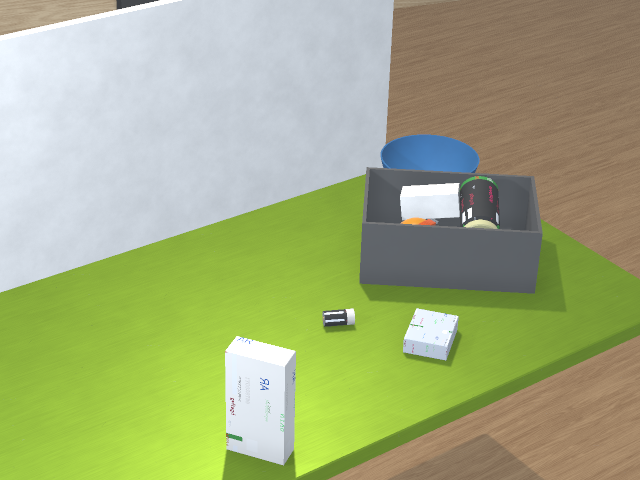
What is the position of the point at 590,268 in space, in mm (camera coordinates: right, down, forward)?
(477, 50, 2351)

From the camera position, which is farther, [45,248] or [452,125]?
[452,125]

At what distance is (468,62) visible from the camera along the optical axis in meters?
4.902

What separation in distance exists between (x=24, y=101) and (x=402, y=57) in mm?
2787

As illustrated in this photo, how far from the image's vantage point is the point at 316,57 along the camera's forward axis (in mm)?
2640

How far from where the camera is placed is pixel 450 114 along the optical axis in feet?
14.839

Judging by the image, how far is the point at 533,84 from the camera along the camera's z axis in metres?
4.750

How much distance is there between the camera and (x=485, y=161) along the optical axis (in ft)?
13.900

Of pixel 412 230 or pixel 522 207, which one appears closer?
pixel 412 230

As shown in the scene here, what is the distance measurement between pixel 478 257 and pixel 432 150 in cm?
43.9

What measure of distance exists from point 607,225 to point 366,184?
1.744 meters

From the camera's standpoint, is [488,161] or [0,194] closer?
[0,194]

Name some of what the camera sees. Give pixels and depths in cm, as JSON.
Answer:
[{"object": "box", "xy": [260, 399], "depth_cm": 183.8}, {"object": "jar", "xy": [479, 203], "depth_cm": 228.4}]

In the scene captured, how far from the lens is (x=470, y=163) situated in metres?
2.579

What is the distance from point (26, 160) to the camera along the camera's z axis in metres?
2.350

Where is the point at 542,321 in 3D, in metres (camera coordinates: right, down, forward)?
(0.368, 0.135, 2.206)

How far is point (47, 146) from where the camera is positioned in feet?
7.751

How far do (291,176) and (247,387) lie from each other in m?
0.966
